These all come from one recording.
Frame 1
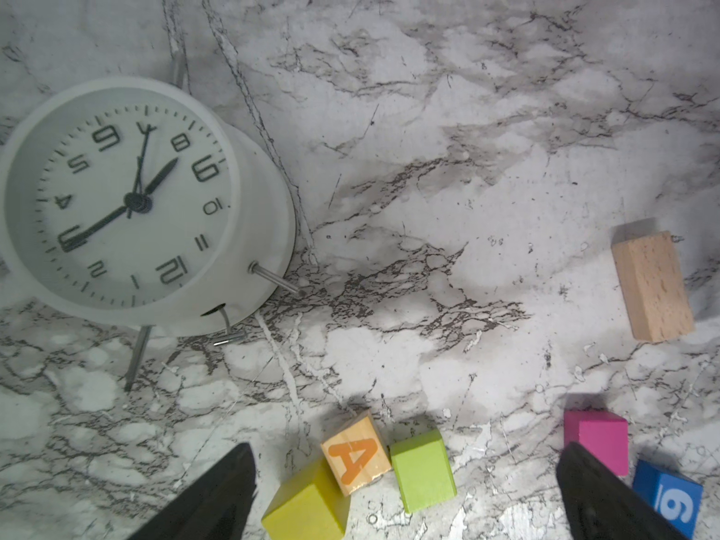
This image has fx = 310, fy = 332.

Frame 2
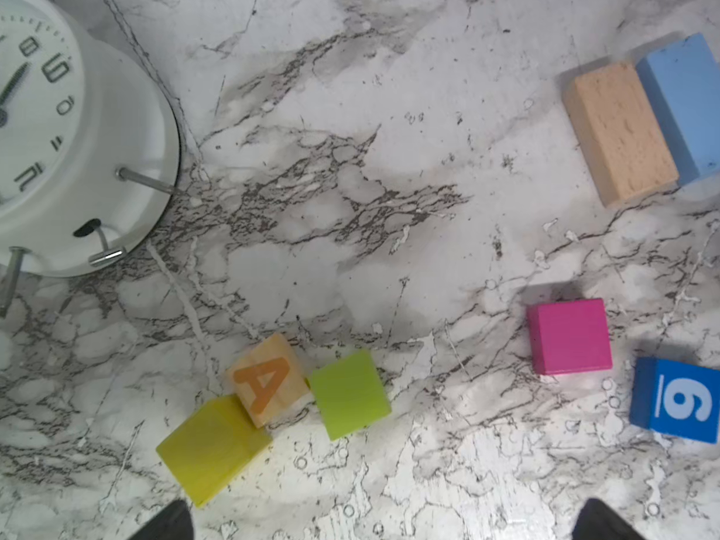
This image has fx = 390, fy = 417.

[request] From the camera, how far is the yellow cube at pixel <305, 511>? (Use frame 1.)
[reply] 5.9 inches
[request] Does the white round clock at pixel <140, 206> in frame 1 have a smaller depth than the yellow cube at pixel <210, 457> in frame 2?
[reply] yes
